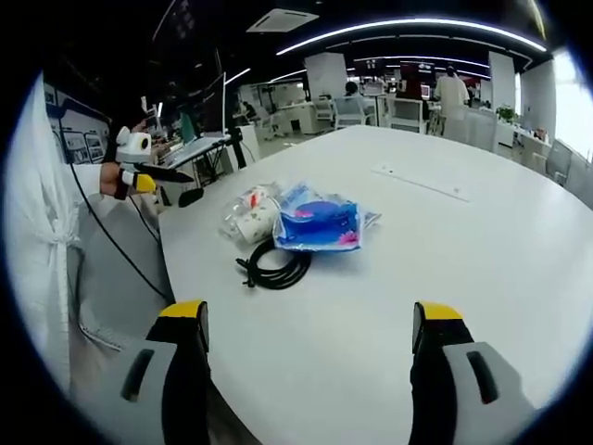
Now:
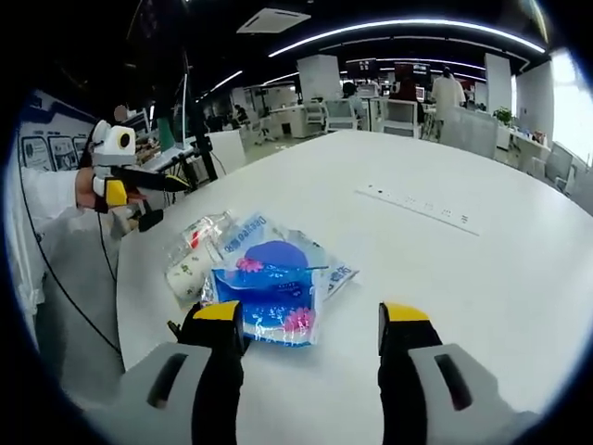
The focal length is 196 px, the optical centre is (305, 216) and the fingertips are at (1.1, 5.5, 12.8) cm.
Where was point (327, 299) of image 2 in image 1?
[364, 227]
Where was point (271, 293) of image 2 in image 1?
[326, 222]
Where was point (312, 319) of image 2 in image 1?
[358, 235]
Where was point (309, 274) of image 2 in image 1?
[354, 206]
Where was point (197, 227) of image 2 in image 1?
[254, 192]
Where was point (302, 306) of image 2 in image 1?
[349, 230]
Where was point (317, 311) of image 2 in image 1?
[360, 230]
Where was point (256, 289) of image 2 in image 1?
[316, 220]
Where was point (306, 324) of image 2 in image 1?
[354, 238]
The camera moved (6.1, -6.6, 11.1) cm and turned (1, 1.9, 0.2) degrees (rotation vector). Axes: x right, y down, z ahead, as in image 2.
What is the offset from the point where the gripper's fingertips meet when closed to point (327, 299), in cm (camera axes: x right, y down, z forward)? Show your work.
In image 1: (364, 227)
Lens distortion: too large to triangulate
Depth by eye ≈ 20.3 cm
Right of the camera ≈ 2.4 cm
Down from the camera ≈ 9.1 cm
From the fingertips = (right, down, depth) - fingertips = (2.4, 9.1, 20.3) - (1.1, 5.5, 12.8) = (1.3, 3.6, 7.5) cm
Between the fingers? no
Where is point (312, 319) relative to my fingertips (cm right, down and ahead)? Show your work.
In image 1: (358, 235)
Lens distortion: too large to triangulate
Depth by eye ≈ 16.5 cm
Right of the camera ≈ 0.6 cm
Down from the camera ≈ 9.6 cm
From the fingertips = (right, down, depth) - fingertips = (0.6, 9.6, 16.5) - (1.1, 5.5, 12.8) = (-0.5, 4.1, 3.7) cm
Between the fingers? no
